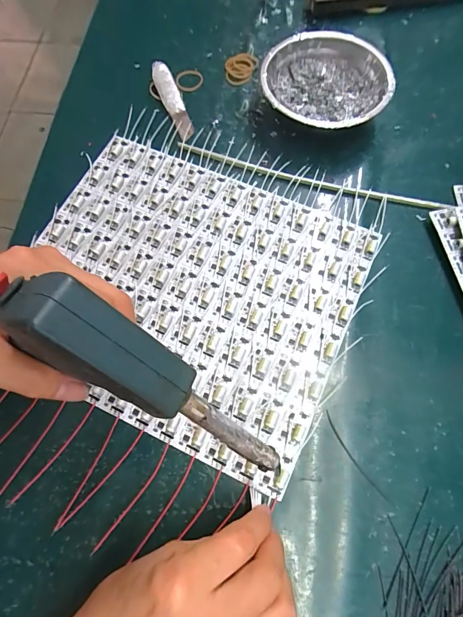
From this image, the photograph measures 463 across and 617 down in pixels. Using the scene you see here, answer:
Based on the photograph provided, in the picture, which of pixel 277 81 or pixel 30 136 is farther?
pixel 30 136

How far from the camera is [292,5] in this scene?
43.4cm

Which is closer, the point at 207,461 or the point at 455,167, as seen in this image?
the point at 207,461

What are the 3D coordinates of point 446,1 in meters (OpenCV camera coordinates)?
(0.263, -0.376, 0.426)

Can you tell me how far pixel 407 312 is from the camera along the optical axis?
295 mm

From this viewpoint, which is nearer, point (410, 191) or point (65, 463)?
point (65, 463)

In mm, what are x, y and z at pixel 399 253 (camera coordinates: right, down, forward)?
(151, -49, 313)

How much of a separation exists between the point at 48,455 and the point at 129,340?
0.586 ft

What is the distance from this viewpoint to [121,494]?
256mm

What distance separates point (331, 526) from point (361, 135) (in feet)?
1.166

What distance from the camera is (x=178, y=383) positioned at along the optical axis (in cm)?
16.4

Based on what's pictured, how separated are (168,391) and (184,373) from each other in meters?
0.012

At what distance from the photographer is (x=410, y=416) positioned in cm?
27.1

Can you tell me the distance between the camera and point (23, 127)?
126.4 centimetres

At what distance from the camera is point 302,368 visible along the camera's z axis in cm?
28.5

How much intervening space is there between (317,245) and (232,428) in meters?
0.195

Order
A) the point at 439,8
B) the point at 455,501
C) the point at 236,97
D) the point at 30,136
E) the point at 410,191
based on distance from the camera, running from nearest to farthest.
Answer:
the point at 455,501 < the point at 410,191 < the point at 236,97 < the point at 439,8 < the point at 30,136

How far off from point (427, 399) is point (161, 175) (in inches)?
12.23

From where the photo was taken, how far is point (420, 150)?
0.357 m

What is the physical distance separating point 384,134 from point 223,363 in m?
0.288

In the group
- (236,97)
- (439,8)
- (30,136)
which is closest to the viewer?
(236,97)

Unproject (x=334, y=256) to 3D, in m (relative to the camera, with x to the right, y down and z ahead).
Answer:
(0.094, -0.047, 0.317)

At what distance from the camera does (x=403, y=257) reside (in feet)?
1.021
